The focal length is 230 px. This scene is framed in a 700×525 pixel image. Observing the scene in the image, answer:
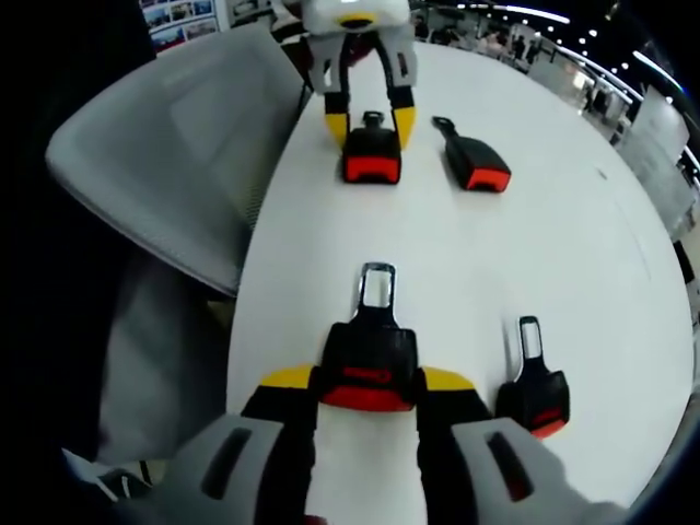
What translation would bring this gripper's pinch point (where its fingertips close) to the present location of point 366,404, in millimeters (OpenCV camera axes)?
(0, 6, -25)

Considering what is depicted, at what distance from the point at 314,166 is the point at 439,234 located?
13.8 cm

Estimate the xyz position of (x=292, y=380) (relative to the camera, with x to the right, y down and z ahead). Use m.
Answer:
(-0.028, 0.048, 0.088)

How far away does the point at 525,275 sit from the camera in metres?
0.15

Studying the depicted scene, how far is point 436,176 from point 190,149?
0.739 ft

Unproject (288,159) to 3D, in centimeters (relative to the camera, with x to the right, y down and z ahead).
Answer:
(-7.6, -11.8, 22.4)

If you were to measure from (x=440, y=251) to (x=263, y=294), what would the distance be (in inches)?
5.20

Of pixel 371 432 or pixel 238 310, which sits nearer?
pixel 371 432

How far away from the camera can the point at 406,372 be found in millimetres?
105

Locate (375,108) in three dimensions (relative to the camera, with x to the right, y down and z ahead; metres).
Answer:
(0.026, -0.234, 0.283)

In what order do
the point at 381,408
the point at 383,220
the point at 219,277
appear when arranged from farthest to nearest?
1. the point at 383,220
2. the point at 219,277
3. the point at 381,408

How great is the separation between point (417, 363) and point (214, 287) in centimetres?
14.9

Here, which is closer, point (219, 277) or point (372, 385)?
point (372, 385)

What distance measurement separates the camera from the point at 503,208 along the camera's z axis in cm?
18.5

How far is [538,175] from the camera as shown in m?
0.22

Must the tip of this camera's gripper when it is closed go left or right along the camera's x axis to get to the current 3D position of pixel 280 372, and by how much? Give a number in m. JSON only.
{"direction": "left", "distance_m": 0.039}

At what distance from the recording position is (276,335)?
0.454 feet

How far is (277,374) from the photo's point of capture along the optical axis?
91mm

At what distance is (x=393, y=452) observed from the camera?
0.336ft

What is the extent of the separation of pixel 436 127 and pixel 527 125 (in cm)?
25.5

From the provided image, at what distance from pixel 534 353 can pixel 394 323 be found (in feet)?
0.36

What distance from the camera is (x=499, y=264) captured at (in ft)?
0.52

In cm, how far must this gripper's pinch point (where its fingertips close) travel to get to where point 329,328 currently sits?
3.5

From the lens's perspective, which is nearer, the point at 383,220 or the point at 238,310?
the point at 238,310

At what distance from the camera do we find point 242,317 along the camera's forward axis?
144mm

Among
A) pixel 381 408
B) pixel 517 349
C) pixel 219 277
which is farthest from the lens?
pixel 219 277

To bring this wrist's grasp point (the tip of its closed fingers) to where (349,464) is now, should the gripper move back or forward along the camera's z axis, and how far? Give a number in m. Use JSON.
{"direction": "back", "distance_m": 0.026}
